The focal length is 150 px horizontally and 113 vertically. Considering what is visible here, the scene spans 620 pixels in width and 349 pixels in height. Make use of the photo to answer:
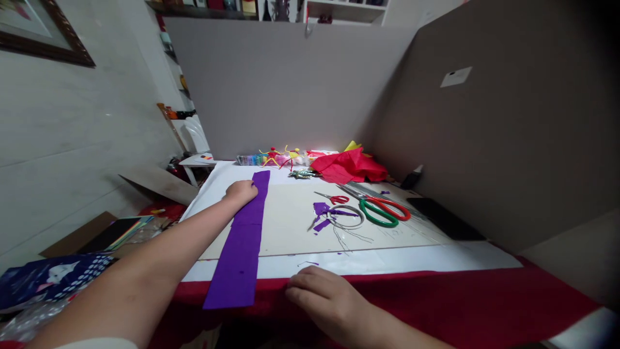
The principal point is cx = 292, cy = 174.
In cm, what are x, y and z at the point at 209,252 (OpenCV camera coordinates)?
(-15.7, 19.6, 28.7)

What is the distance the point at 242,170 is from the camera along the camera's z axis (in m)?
0.64

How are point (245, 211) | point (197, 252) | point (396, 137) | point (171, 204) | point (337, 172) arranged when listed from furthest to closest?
point (171, 204) > point (396, 137) > point (337, 172) > point (245, 211) > point (197, 252)

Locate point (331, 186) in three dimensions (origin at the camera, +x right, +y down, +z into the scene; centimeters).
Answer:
(13.3, 5.4, 50.7)

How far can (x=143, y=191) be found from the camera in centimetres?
128.9

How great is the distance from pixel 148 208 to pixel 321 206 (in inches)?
63.59

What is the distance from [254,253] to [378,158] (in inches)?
27.43

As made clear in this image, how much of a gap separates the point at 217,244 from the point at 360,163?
22.34 inches

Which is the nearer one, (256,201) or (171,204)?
(256,201)

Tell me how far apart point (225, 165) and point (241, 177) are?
175 mm

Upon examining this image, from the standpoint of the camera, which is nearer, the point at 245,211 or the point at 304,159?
the point at 245,211

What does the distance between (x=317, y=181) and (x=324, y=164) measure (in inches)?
4.69

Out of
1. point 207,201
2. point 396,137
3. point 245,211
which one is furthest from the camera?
point 396,137

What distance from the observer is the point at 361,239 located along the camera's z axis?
0.32 m

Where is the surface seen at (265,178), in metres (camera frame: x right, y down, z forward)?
(-0.095, 0.017, 0.543)

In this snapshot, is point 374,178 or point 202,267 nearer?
point 202,267

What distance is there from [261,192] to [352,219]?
0.869 feet

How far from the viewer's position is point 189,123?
1636 millimetres

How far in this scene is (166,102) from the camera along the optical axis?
165.0 cm

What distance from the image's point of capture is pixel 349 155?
1.977 ft

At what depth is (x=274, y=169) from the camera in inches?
26.17

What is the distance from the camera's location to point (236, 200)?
372 millimetres

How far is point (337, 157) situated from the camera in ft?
2.02
